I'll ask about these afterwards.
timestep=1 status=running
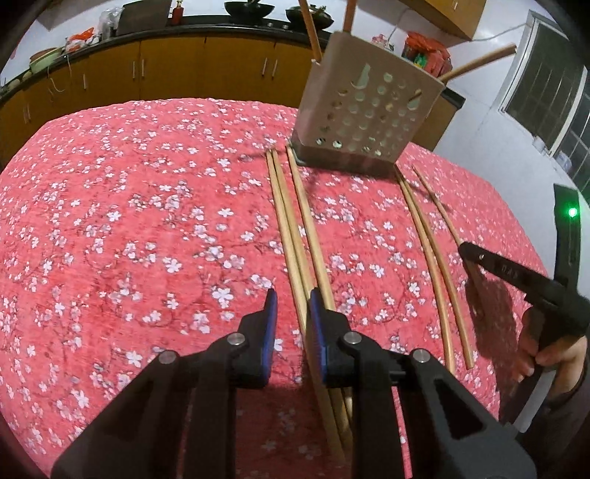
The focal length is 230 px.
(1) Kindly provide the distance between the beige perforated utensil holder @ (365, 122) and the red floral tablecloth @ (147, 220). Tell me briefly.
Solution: That's roughly 21.2 cm.
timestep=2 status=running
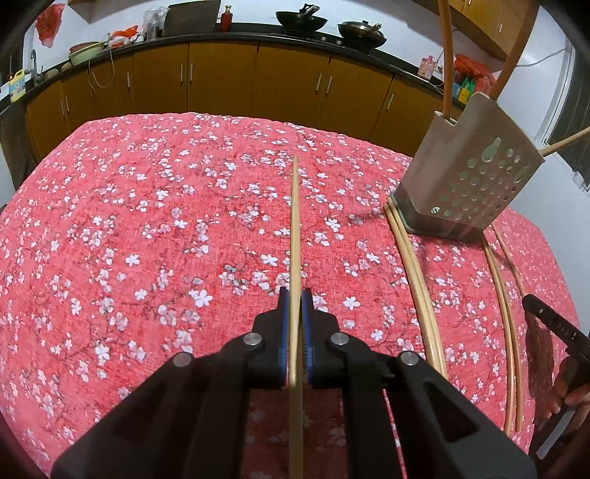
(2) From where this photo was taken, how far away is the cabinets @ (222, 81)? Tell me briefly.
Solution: Maybe 95.8 cm.
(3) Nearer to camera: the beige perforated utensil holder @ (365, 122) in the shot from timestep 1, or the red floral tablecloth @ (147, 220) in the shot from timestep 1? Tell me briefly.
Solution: The red floral tablecloth is closest.
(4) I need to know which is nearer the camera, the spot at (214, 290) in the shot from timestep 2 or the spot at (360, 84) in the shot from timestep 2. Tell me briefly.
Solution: the spot at (214, 290) in the shot from timestep 2
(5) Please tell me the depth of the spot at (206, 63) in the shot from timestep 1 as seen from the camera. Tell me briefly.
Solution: Approximately 87.3 cm.
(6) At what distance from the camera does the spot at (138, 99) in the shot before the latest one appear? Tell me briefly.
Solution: I'd estimate 89.8 cm.
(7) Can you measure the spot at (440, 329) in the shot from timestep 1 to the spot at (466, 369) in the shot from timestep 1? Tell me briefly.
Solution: About 5.0 cm apart.
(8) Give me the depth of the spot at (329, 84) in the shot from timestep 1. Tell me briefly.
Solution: 15.8 cm, roughly.
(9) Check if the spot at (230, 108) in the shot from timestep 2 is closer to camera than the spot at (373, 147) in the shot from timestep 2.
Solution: No.
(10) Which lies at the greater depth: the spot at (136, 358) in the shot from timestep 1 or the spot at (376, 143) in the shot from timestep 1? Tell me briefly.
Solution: The spot at (376, 143) in the shot from timestep 1 sits farther back.
